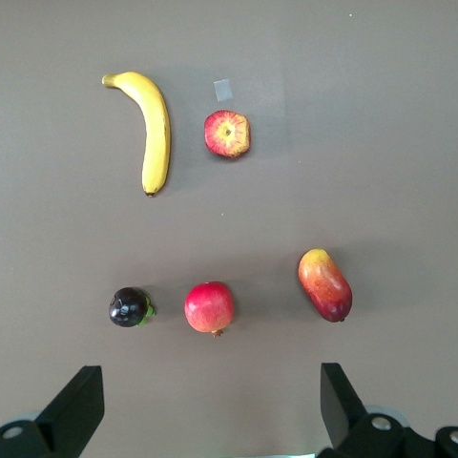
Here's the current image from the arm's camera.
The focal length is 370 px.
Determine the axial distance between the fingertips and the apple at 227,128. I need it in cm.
36.3

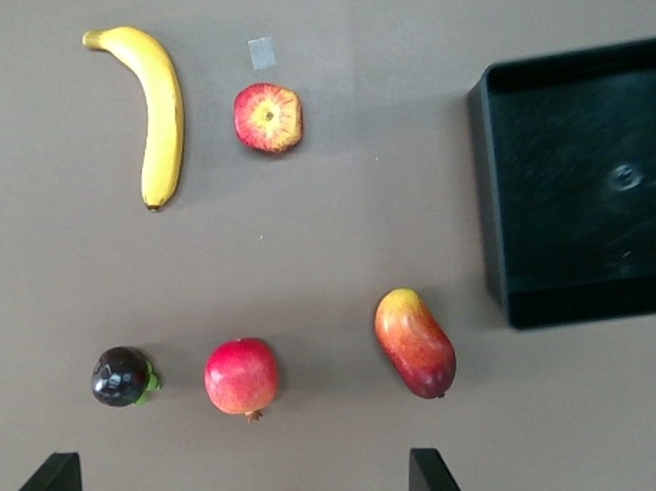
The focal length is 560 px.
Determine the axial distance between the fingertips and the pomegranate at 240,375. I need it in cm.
38.7

